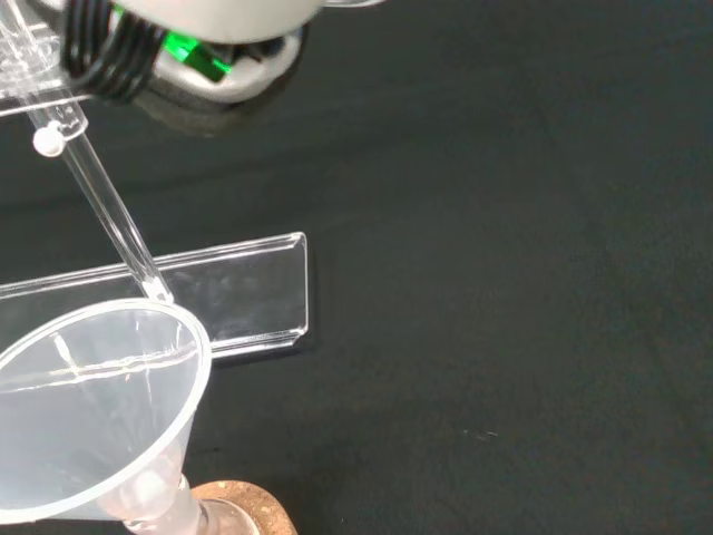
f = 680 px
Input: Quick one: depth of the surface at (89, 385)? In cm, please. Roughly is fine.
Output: I'd say 29 centimetres.
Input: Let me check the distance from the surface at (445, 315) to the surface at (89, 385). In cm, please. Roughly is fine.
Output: It comes to 22 centimetres.
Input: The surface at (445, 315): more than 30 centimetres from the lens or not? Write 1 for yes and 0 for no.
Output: 1
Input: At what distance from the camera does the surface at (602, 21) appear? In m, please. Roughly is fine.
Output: It's about 0.63 metres away.
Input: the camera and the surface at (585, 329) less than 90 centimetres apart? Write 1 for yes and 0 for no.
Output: 1
